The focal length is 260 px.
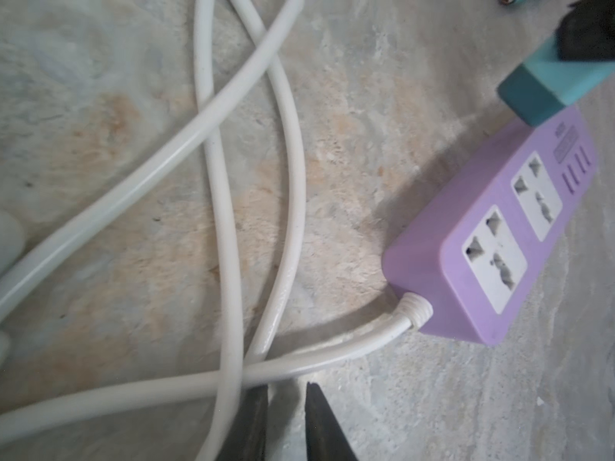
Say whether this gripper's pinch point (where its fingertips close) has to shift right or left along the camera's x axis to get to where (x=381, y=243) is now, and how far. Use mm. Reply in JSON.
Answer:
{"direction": "right", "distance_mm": 45}

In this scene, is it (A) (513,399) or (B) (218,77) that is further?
(A) (513,399)

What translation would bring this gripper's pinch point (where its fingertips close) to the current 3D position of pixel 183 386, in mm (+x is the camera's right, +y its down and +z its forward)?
(-32, -8, -12)

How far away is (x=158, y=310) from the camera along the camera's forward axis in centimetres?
8.3

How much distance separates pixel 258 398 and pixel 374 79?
0.153 m

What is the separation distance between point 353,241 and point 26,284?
0.385 ft

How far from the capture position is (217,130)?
0.322 feet

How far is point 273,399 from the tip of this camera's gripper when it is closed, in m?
0.009

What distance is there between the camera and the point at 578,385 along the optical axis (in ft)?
0.642

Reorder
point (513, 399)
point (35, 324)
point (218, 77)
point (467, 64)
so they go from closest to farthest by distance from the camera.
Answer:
1. point (35, 324)
2. point (218, 77)
3. point (513, 399)
4. point (467, 64)

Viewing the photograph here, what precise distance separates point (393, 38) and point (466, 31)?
0.244ft

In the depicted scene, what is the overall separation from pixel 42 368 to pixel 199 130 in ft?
0.279

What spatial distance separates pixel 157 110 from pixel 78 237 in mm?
50

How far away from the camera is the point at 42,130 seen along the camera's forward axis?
0.077 meters

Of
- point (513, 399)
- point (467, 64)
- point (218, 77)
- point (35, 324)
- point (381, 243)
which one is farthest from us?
point (467, 64)

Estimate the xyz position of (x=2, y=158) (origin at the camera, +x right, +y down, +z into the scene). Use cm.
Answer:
(-9.2, -2.1, 7.1)

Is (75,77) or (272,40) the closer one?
(75,77)

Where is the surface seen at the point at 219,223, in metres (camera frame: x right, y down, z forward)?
(-0.033, -0.002, 0.093)

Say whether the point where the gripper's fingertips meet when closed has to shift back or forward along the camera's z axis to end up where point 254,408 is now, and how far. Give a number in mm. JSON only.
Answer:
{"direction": "back", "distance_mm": 18}

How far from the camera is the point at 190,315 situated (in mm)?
88

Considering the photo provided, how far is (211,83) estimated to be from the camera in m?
0.100

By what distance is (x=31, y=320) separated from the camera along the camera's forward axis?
68 mm

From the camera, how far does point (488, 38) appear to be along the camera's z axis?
206mm

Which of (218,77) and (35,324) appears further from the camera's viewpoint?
(218,77)

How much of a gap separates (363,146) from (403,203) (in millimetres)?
36

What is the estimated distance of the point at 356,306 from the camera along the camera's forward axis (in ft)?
0.394

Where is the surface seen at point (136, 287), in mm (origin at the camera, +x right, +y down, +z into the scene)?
(-58, 18, 82)
